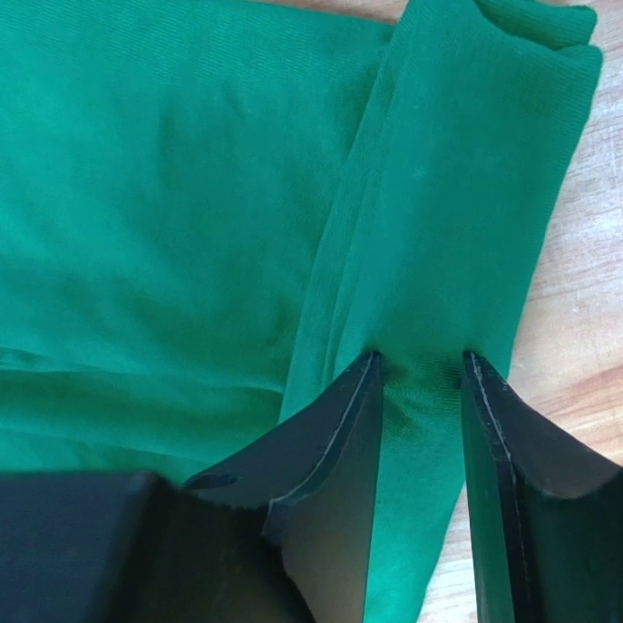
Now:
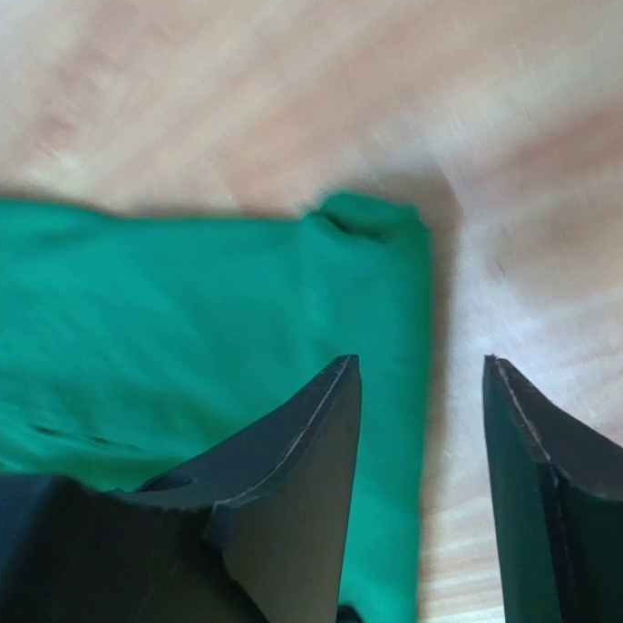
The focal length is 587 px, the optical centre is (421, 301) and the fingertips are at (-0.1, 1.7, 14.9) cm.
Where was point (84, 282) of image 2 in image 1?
out of view
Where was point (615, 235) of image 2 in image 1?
out of view
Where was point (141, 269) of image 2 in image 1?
[58, 64]
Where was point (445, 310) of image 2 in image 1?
[567, 176]
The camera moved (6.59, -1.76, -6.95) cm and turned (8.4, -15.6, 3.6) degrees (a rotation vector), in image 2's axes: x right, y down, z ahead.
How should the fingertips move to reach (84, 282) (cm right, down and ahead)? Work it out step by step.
Same point in image 1: out of view, so can't triangulate
Depth by eye ≈ 25.6 cm
Right of the camera ≈ -14.9 cm
Down from the camera ≈ -0.8 cm
Offset = (right, down, depth) - fingertips = (-14.9, -0.8, 25.6) - (-0.1, 1.7, 14.9) = (-14.8, -2.5, 10.7) cm
Would the fingertips close on that exact spot? no
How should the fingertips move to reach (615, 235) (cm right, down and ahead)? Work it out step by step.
Same point in image 1: out of view, so can't triangulate
Depth by eye ≈ 17.8 cm
Right of the camera = (x - centre x) × depth / focal length = (615 - 421) × 17.8 / 587 = 5.9 cm
Down from the camera = (y - centre y) × depth / focal length = (235 - 301) × 17.8 / 587 = -2.0 cm
Offset = (right, down, depth) - fingertips = (5.9, -2.0, 17.8) - (-0.1, 1.7, 14.9) = (6.0, -3.7, 2.9) cm
Would the fingertips close on that exact spot? no
